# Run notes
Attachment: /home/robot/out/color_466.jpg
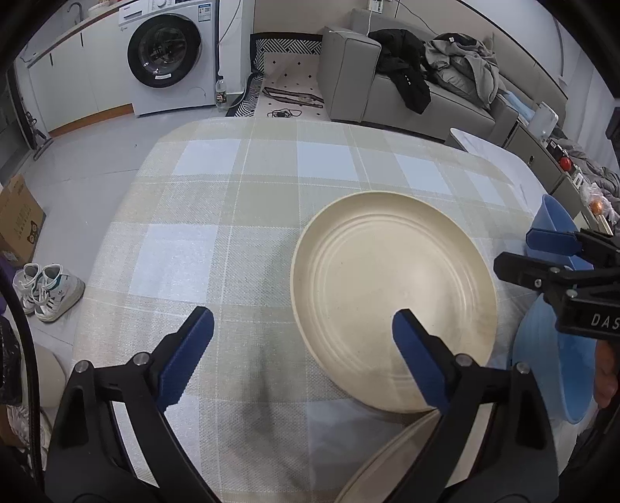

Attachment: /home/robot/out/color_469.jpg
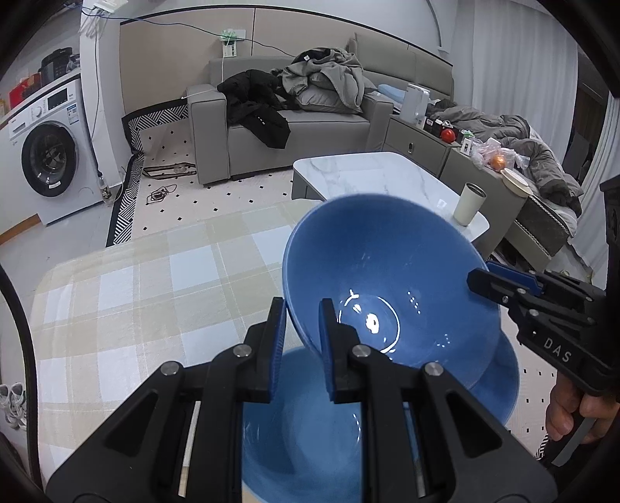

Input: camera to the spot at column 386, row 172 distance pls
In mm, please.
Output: 1128
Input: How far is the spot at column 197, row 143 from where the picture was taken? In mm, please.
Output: 1561
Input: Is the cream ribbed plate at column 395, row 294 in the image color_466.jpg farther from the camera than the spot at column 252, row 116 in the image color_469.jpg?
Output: no
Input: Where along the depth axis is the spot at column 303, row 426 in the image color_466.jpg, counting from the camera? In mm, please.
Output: 152
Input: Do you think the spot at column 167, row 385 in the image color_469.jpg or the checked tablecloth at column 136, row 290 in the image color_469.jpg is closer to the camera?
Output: spot at column 167, row 385 in the image color_469.jpg
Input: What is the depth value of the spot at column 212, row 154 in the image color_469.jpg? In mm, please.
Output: 1670
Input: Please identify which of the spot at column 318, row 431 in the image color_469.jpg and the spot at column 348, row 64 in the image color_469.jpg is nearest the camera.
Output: spot at column 318, row 431 in the image color_469.jpg
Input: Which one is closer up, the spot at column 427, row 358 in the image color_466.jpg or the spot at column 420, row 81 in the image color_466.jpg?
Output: spot at column 427, row 358 in the image color_466.jpg
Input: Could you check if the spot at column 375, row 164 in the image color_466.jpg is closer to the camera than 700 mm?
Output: yes
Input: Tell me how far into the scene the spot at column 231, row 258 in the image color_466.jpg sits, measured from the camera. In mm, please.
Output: 234
